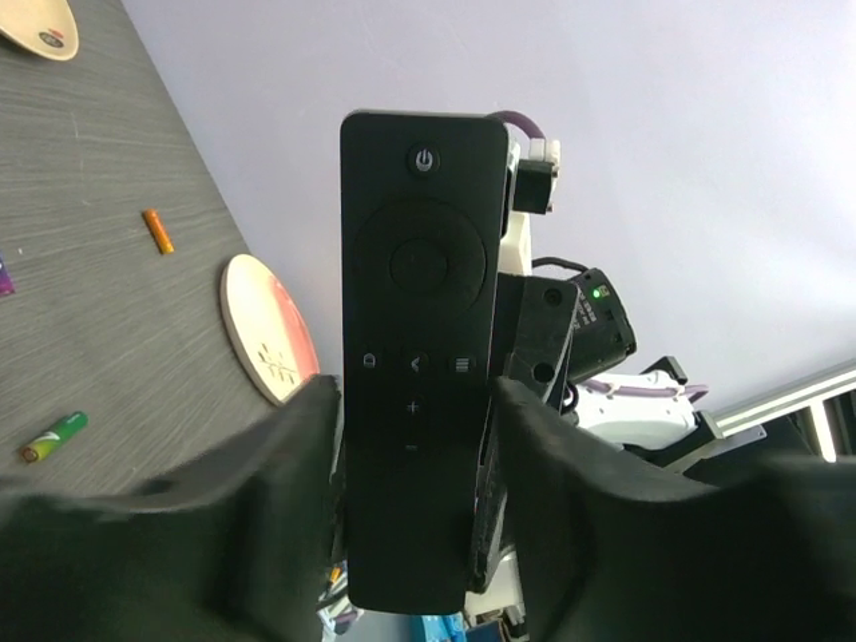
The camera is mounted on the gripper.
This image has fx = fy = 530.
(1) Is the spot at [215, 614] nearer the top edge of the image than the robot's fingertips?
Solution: Nope
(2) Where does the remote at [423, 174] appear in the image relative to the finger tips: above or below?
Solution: Above
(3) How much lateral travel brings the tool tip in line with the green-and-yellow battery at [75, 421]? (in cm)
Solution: 20.5 centimeters left
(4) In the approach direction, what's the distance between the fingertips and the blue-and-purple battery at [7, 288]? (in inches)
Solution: About 5.1 inches
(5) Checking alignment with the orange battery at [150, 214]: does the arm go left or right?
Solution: Left
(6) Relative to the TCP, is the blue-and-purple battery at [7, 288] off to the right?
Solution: Nope
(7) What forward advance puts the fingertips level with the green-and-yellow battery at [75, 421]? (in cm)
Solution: About 7.2 centimeters
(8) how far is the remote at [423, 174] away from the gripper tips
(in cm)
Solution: About 6.0 centimeters
